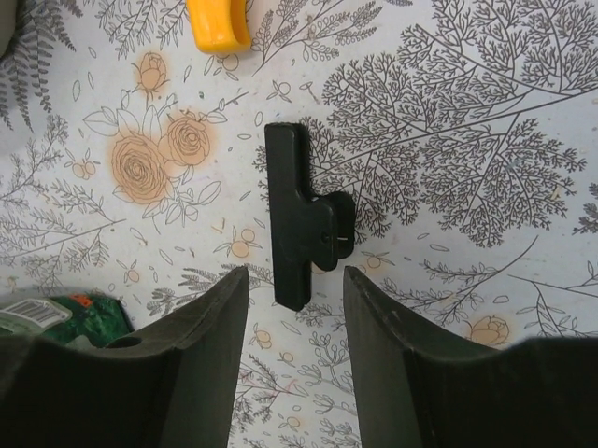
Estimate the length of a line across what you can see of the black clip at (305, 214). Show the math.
Physical size ≈ 4.4 cm
Endpoints: (270, 217), (355, 212)
Size in the image = sqrt((355 - 270)^2 + (217 - 212)^2) = 85 px
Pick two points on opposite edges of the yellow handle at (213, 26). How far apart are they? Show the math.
Physical size ≈ 2.3 cm
Endpoints: (192, 26), (246, 26)
Size in the image = 246 - 192 = 54 px
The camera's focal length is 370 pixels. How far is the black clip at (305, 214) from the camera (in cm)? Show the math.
Distance = focal length * physical size / size in the image = 370 * 4.4 / 85 = 19.2 cm
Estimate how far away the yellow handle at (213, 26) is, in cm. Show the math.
Distance = focal length * physical size / size in the image = 370 * 2.3 / 54 = 15.8 cm
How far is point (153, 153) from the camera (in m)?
0.21
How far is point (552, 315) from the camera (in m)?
0.17
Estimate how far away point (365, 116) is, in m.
0.17
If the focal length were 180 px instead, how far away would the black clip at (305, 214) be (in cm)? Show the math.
Distance = focal length * physical size / size in the image = 180 * 4.4 / 85 = 9.3 cm
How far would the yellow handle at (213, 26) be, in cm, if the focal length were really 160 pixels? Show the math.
Distance = focal length * physical size / size in the image = 160 * 2.3 / 54 = 6.8 cm
